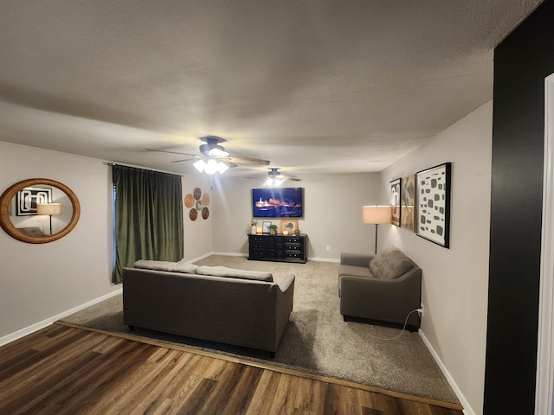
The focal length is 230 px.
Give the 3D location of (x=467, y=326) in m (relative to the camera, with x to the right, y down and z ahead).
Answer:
(1.43, 0.89, 1.69)

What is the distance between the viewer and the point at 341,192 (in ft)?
18.2

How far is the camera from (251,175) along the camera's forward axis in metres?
5.49

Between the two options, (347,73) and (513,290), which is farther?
(347,73)

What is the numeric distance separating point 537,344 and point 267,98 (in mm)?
1671

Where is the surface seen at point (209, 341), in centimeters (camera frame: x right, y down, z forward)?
(-75, 151, 253)

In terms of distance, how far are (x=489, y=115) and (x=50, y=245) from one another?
4.74 m

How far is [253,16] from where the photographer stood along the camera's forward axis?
0.80m

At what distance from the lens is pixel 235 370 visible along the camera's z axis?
209cm

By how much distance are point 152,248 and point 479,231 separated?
4.81m

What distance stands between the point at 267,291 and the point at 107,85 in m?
1.98

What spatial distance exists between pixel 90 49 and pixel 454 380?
323cm

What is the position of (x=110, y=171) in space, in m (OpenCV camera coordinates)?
(-2.75, -0.59, 3.72)

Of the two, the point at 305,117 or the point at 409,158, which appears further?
the point at 409,158

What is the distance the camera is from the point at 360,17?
80 centimetres

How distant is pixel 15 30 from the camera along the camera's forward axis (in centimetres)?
86

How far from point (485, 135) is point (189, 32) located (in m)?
1.89

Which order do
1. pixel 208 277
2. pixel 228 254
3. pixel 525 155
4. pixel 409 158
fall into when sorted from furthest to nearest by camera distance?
1. pixel 228 254
2. pixel 409 158
3. pixel 208 277
4. pixel 525 155

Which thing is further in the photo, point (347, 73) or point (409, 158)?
point (409, 158)

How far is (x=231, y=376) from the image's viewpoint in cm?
202

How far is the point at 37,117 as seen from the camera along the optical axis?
1770 mm

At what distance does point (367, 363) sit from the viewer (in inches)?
85.2

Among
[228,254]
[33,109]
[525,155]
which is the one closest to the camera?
[525,155]
